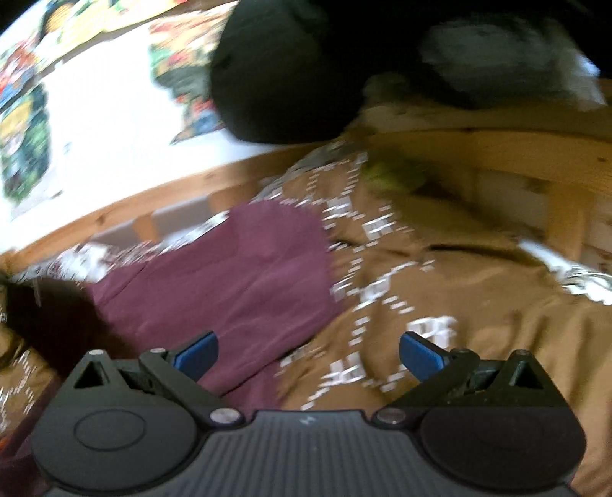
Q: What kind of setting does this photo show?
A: It shows a room with a wooden-framed bed or couch covered in cloth, beside a white wall with colourful pictures.
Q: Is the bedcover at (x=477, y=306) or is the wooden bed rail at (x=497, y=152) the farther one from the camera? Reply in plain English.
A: When the bedcover at (x=477, y=306) and the wooden bed rail at (x=497, y=152) are compared by camera distance, the farther is the wooden bed rail.
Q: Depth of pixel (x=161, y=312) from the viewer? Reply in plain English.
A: From the lens, pixel (x=161, y=312) is about 14.3 in away.
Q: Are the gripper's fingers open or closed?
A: The gripper's fingers are open, with a wide gap between them.
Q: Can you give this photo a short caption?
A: Robot gripper facing draped fabrics
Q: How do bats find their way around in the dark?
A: Many bats use echolocation, making high-pitched calls and listening for the echoes.
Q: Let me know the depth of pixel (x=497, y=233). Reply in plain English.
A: Pixel (x=497, y=233) has a depth from the camera of 10.7 in.
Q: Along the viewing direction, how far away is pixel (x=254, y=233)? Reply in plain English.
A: The range from the camera to pixel (x=254, y=233) is 16.5 in.
